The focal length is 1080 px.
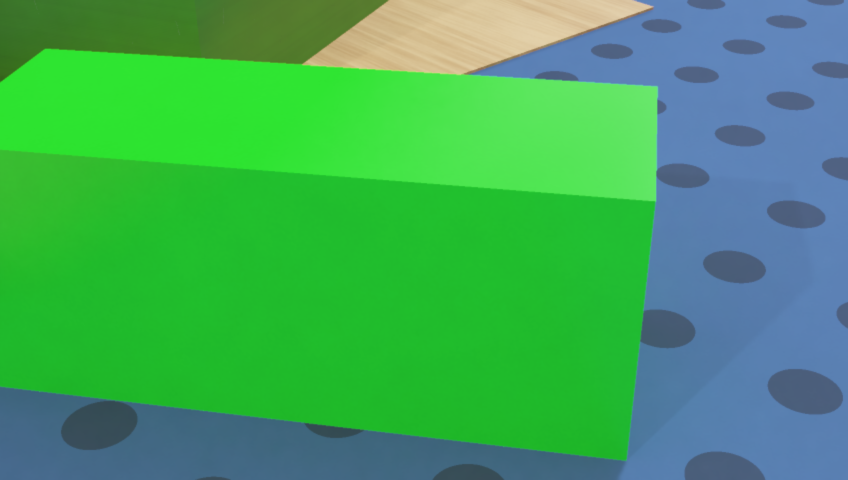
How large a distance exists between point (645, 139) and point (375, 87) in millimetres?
58

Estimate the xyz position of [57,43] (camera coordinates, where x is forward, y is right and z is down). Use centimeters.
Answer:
(34.8, -11.8, -6.3)

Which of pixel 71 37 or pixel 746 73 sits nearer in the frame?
pixel 71 37

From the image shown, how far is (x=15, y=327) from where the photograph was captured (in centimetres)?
22.4

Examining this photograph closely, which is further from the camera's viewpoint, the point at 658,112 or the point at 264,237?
the point at 658,112

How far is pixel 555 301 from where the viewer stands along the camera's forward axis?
19.6 centimetres

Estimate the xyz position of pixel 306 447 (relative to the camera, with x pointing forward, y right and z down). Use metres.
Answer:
(0.216, -0.023, 0.041)

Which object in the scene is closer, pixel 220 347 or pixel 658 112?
pixel 220 347

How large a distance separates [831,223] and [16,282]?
0.204 m

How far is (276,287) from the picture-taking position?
206mm

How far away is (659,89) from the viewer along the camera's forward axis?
1.206ft

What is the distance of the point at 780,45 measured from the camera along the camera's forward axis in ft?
1.316

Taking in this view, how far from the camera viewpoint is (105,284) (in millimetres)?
214

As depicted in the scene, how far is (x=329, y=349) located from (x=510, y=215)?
0.048 meters

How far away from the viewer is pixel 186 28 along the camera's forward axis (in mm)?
325

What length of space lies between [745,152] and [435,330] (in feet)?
0.526

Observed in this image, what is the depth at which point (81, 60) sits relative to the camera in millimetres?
240
